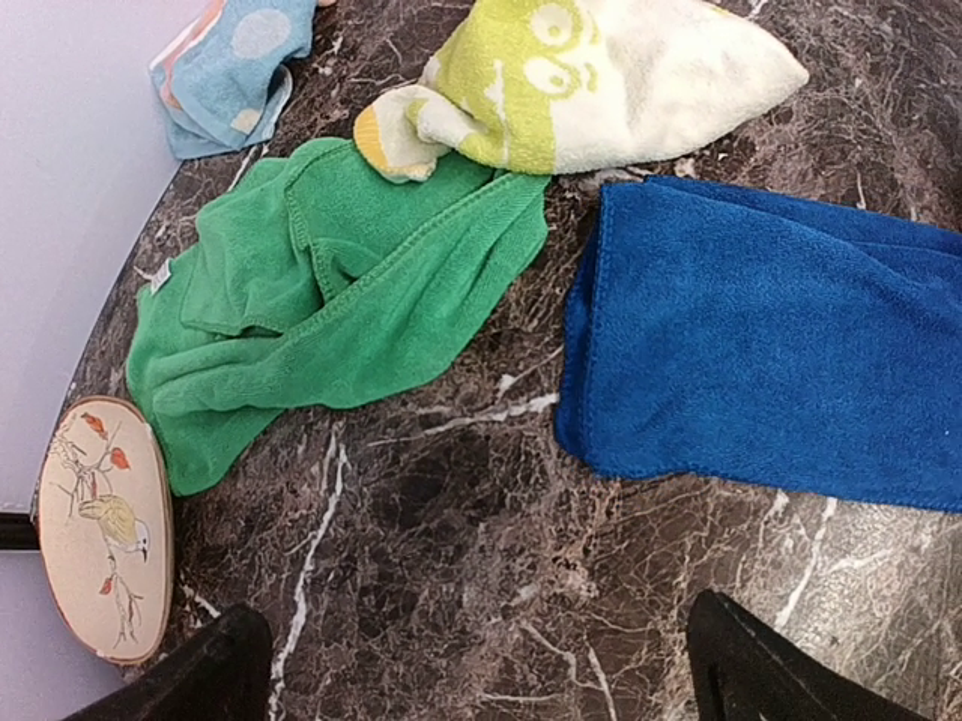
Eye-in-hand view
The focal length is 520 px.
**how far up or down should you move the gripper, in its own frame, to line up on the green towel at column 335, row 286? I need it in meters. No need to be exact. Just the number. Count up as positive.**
0.02

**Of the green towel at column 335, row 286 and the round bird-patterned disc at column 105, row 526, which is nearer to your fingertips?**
green towel

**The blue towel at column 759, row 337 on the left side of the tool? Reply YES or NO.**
NO.

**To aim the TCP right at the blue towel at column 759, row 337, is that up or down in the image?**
up

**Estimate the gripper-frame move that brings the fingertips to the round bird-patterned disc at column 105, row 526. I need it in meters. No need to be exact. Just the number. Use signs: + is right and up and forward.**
[-0.27, -0.15, 0.16]

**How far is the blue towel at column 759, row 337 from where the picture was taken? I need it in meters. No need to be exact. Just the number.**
0.20

